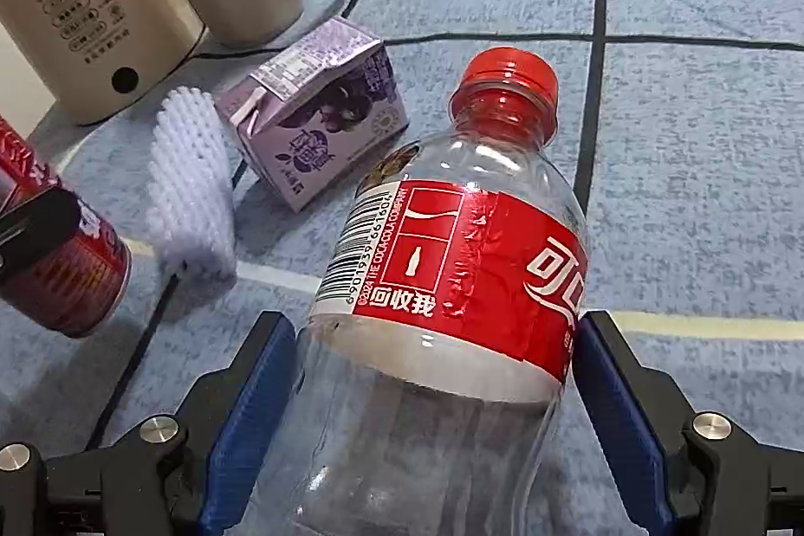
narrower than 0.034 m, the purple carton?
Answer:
no
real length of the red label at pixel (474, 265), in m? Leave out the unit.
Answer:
0.052
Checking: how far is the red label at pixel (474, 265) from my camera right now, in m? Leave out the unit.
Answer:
0.099
